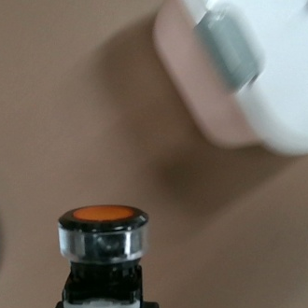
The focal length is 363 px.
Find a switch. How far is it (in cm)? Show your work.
Position in the image: (101, 240)
Endpoints: (63, 297), (141, 297)
Size in the image = 141 - 63 = 78 px
Physical size ~ 2.7 cm
Depth = focal length * physical size / size in the image = 363 * 2.7 / 78 = 12.6 cm
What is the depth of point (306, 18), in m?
0.32
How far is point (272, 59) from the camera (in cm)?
31.3
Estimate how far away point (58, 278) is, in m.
0.41
